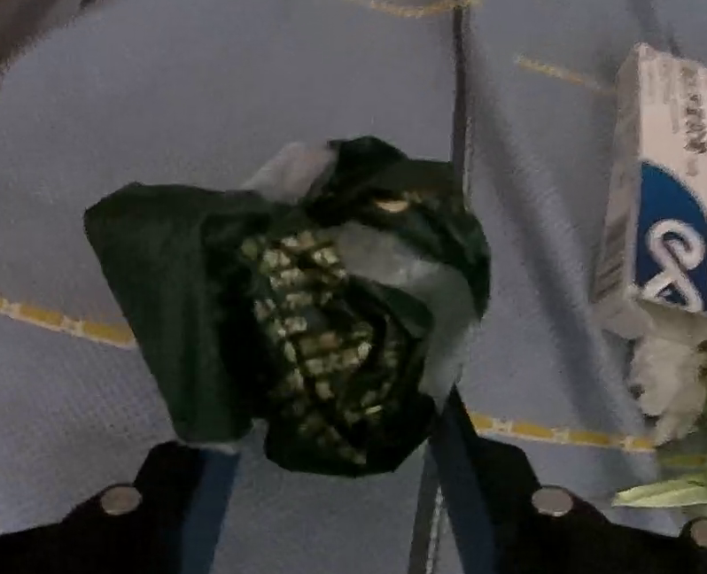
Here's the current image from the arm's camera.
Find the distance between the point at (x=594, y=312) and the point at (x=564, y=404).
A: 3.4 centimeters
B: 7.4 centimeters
A: 3.4 centimeters
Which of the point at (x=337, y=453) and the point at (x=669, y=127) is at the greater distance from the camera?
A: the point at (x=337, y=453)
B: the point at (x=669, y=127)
B: the point at (x=669, y=127)
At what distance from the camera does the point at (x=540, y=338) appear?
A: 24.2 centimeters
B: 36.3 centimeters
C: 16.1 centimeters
C: 16.1 centimeters
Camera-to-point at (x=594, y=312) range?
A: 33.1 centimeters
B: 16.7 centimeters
B: 16.7 centimeters
